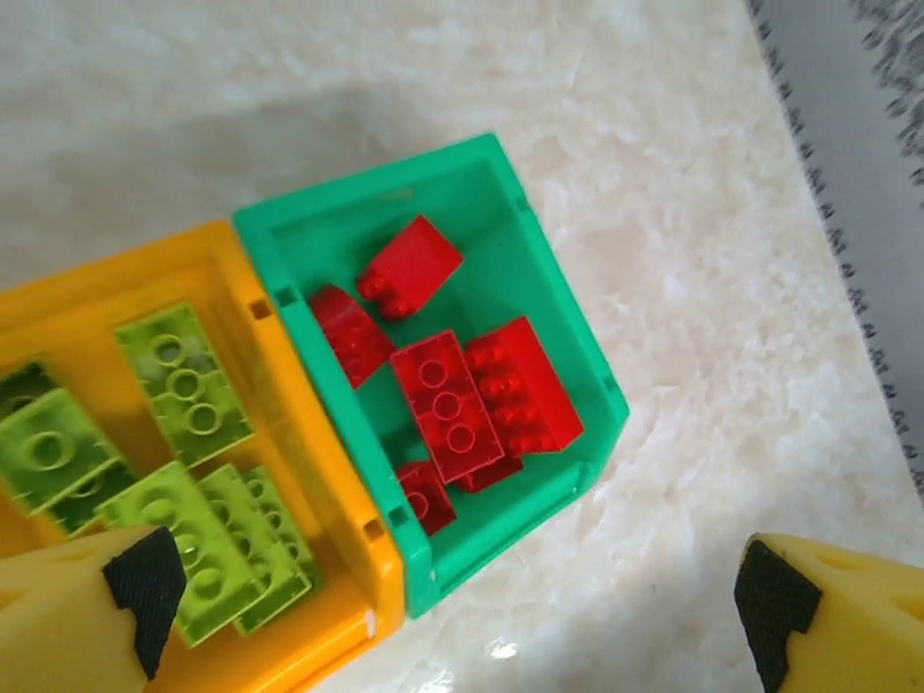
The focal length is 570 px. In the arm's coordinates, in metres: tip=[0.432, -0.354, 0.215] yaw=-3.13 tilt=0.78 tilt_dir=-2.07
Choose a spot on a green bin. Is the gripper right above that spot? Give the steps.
Green bin: at (376, 195)
Spot straight below the gripper: (281, 502)
Offset right in the picture: about 0.018 m
Offset up in the picture: about 0.120 m
Picture right, in the arm's axes = (cos(yaw), sin(yaw)) = (cos(-3.13), sin(-3.13)) = (-1.000, -0.012)
Picture up, in the arm's axes = (-sin(yaw), cos(yaw)) = (0.012, -1.000)
Move = offset right * picture right + offset up * picture up = 0.018 * (-1.000, -0.012) + 0.120 * (0.012, -1.000) = (-0.017, -0.120) m
Goal = tip + move = (0.432, -0.354) + (-0.017, -0.120) = (0.415, -0.474) m
Distance to move = sqrt((-0.017)^2 + (-0.120)^2) = 0.121 m
Lined up (within 0.02 m)? 0.121 >= 0.02, so no
